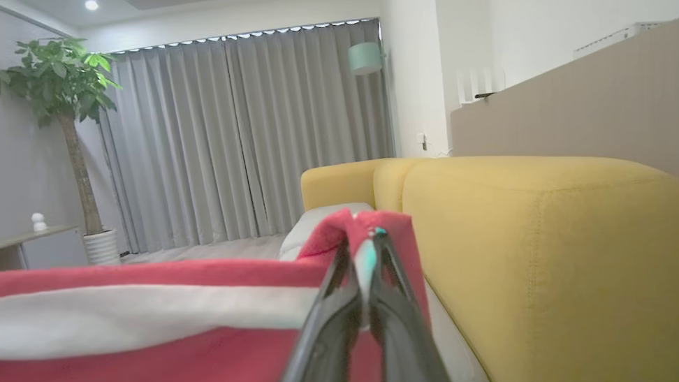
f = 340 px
Quick sanity check: the surface at x=232, y=67 more than 6 ft out from the camera? (Y/N)
Answer: Y
What depth would a depth sensor at the camera report for the surface at x=339, y=94 in feet? Just the number.
Answer: 11.7
Order the surface at x=512, y=239 and the surface at x=571, y=81 by distance to the camera: which is closest?
Answer: surface at x=512, y=239
Guess how far the surface at x=522, y=12 is from the lens. [feet] Just the number.
Answer: 4.6
Can you tell how far the surface at x=22, y=174 is from the camera in feet? Just the number.
Answer: 8.6
I need the actual distance from the surface at x=159, y=208 to the surface at x=571, y=81, not the on-screen one. [feet] Just the number.
Answer: 12.3
